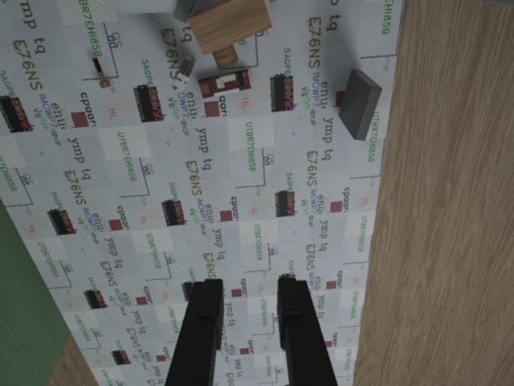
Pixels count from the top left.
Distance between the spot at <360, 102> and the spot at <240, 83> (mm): 131
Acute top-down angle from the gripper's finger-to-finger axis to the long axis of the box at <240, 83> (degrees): 11
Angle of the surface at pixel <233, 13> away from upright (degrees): 90
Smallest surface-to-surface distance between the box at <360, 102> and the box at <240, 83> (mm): 108
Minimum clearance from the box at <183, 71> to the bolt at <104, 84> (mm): 78
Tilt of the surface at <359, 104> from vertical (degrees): 0
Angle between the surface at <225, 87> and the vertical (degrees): 90
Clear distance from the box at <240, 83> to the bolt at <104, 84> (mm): 96
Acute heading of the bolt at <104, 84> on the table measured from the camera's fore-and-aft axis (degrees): 6
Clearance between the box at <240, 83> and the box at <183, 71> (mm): 11
